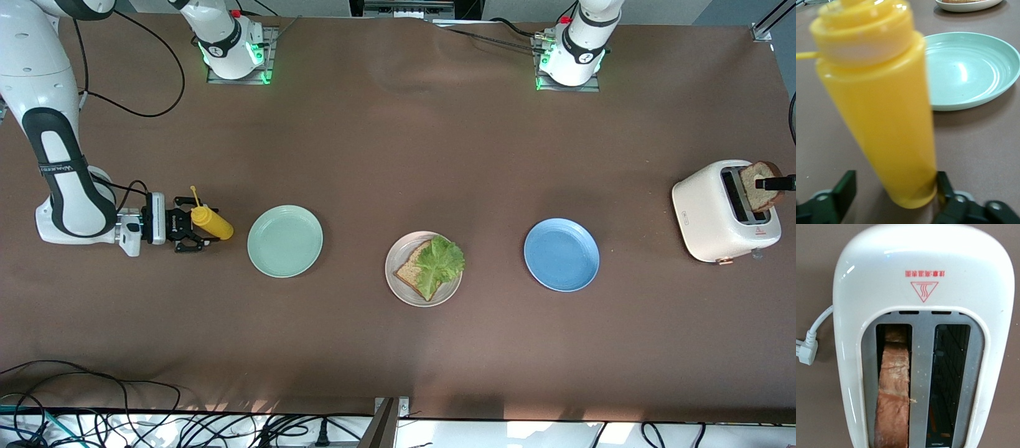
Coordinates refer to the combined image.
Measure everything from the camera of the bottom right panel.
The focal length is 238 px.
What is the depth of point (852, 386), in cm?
18.4
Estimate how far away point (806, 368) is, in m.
0.355
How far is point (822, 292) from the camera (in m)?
0.300
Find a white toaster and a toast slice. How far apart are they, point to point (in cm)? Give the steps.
White toaster: pixel (921, 254), depth ≈ 13.7 cm
Toast slice: pixel (894, 401), depth ≈ 13.4 cm
Gap across the image ≈ 8.6 cm
Depth gap = 13.7 - 13.4 = 0.3 cm
Straight-line distance = √(gap across the image² + depth gap²) = √(8.6² + 0.3²) = 8.6 cm
